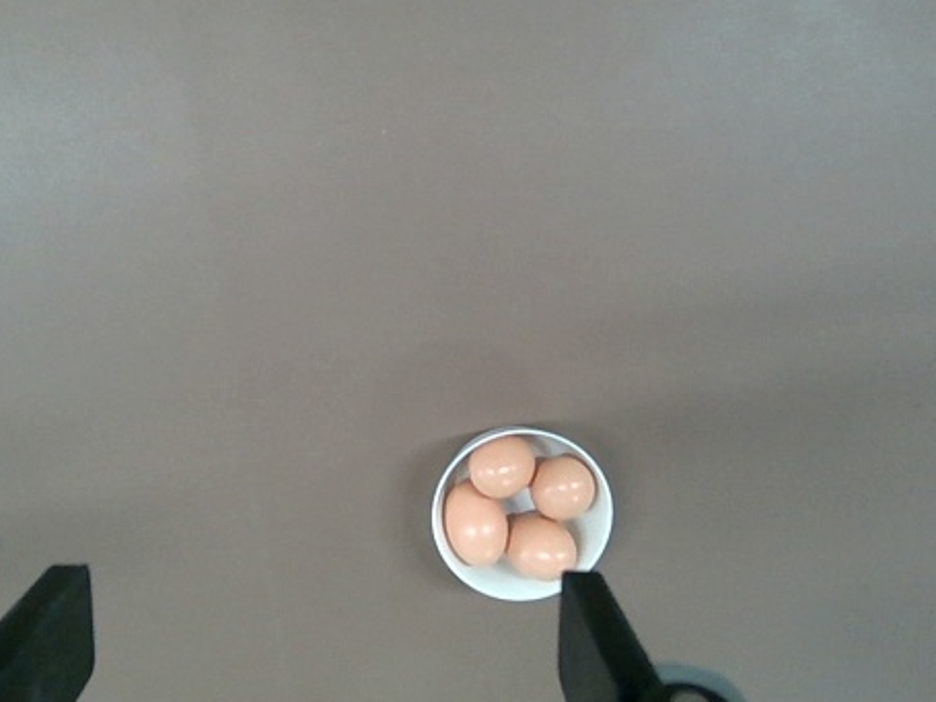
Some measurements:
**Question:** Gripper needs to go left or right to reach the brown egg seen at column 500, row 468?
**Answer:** right

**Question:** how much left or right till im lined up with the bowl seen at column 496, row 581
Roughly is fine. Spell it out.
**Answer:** right: three inches

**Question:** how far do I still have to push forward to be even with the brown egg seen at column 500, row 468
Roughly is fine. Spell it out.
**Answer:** thirteen inches

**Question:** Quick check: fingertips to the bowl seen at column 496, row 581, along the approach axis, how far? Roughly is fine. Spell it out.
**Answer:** fourteen inches

